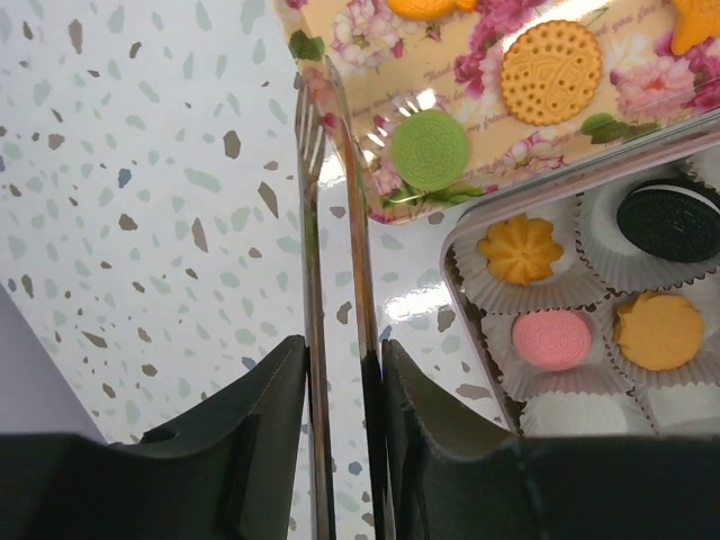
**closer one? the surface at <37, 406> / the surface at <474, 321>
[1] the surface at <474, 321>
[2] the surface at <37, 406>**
1

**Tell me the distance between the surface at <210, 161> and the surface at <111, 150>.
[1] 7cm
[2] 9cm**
2

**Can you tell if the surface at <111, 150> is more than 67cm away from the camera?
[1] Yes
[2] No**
2

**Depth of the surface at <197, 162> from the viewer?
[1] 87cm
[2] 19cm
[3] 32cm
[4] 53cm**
3

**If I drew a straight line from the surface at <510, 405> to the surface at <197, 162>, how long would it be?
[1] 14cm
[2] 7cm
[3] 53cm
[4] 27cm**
4

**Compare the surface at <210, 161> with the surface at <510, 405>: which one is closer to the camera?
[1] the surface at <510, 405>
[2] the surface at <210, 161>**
1

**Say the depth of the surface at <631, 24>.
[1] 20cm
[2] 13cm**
1

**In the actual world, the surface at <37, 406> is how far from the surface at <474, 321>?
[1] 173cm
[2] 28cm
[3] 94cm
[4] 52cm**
4

